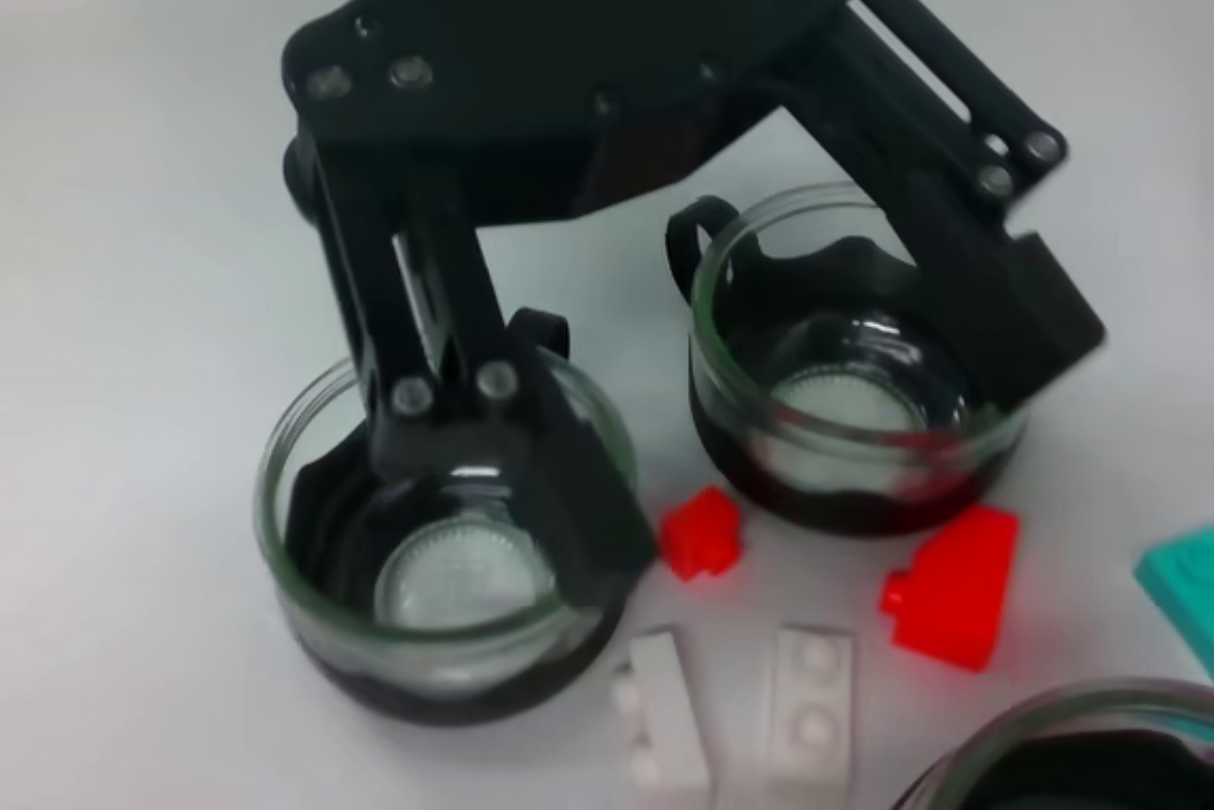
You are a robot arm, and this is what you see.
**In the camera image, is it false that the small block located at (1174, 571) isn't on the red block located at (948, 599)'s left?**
no

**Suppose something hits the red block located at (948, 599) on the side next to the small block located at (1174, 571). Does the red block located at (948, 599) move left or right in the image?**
left

